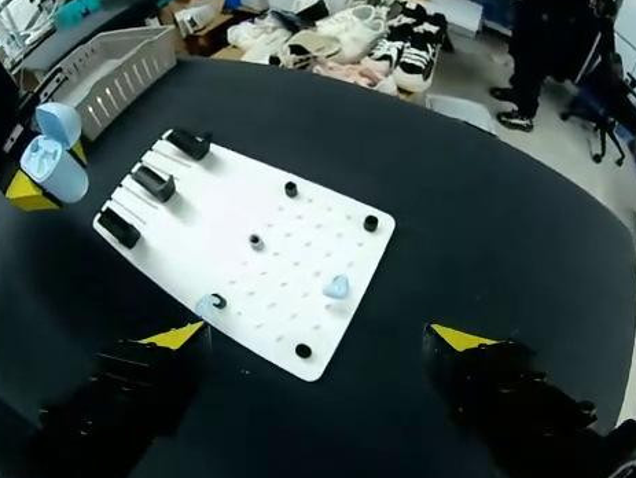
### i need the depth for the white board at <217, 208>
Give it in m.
0.268

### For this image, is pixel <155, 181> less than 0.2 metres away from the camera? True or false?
false

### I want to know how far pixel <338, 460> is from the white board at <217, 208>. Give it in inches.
9.9

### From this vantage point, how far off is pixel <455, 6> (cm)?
98.0

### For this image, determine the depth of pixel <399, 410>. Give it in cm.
19.5

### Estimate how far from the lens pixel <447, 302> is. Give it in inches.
9.1

